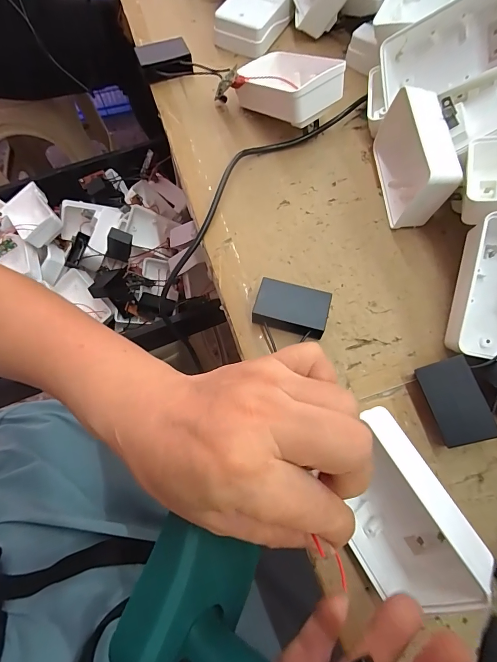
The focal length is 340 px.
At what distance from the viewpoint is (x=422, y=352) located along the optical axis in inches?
9.20

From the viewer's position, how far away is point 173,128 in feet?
1.04

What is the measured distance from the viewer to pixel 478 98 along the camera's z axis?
0.25 m

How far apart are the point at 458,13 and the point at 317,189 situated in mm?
149

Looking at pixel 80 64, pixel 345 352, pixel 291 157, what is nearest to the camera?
pixel 345 352

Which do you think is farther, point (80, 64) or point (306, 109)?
point (80, 64)

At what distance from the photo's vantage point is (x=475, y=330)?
23.0cm

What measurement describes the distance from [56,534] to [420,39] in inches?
19.65

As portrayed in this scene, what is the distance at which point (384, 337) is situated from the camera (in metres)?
0.24

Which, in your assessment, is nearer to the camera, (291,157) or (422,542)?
(422,542)

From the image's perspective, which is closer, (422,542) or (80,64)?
(422,542)

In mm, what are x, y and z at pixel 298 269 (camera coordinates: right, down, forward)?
(38, -47, 261)

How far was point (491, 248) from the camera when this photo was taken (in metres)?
0.23

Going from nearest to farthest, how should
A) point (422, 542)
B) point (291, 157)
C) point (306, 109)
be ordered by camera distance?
1. point (422, 542)
2. point (306, 109)
3. point (291, 157)

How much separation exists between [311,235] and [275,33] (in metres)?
0.24

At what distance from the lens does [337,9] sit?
32.5 cm

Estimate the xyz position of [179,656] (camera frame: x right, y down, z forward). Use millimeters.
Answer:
(-32, 152, 161)

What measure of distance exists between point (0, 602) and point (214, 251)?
11.52 inches

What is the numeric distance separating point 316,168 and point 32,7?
731 mm

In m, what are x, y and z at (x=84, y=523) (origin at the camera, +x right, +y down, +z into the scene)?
(-0.147, 0.173, 0.309)

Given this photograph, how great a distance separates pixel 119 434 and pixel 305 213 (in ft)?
0.70

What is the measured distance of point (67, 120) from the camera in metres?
0.83

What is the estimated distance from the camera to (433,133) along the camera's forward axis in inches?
9.24
